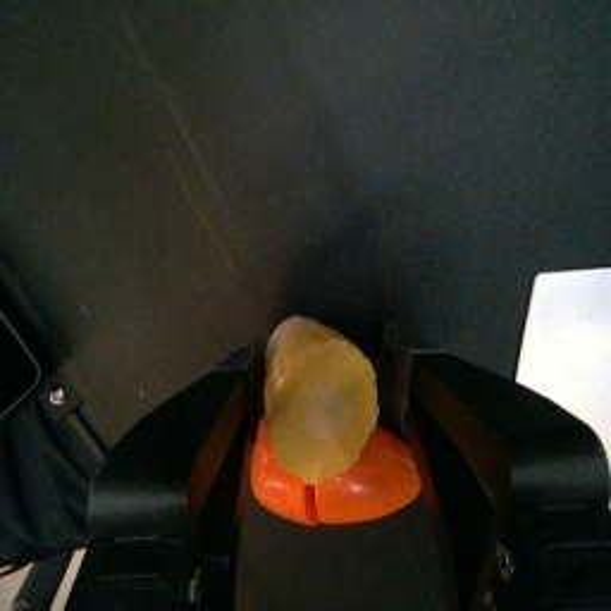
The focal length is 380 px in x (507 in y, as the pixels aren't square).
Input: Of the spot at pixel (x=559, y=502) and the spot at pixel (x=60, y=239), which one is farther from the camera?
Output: The spot at pixel (x=60, y=239).
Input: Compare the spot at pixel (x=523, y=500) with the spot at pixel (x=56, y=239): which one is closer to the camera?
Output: The spot at pixel (x=523, y=500).
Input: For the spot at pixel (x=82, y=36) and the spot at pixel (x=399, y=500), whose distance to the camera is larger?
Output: The spot at pixel (x=399, y=500).
